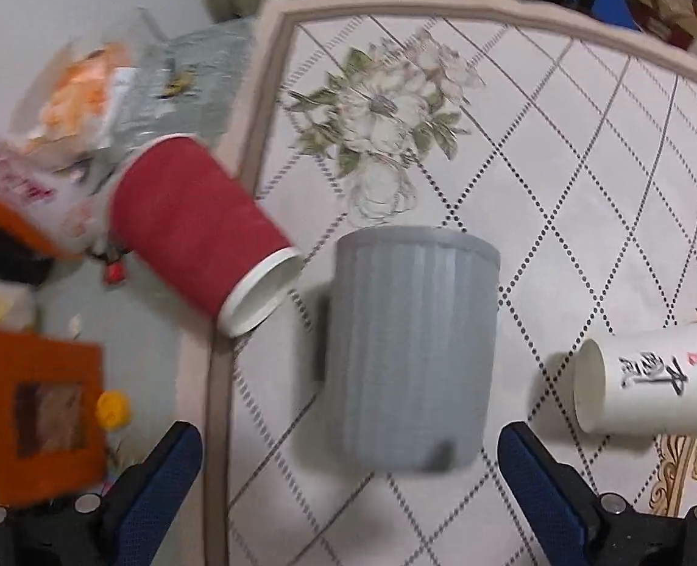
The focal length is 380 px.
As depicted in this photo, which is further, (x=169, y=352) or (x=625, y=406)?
(x=169, y=352)

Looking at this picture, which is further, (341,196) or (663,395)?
(341,196)

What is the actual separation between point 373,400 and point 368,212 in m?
0.132

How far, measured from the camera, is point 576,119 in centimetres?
23.5

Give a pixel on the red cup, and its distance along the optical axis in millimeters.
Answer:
(199, 262), 181 millimeters

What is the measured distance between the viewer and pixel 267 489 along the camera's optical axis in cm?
20.8

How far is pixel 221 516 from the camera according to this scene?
0.207 meters

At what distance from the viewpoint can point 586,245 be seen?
0.213 m

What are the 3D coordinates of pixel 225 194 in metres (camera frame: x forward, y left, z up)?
(0.194, 0.067, 0.049)

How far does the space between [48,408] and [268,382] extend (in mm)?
163

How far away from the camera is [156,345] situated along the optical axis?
0.809ft

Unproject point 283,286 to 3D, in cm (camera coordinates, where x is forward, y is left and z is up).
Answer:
(22.8, 4.0, -0.2)

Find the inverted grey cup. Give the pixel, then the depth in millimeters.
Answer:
(410,348), 148 millimeters

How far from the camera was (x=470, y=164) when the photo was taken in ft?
0.780

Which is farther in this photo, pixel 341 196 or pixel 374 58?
pixel 374 58

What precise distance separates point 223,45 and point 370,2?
0.482ft

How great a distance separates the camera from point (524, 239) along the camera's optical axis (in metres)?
0.221

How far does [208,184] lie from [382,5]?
0.263m

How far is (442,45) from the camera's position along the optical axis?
268 millimetres
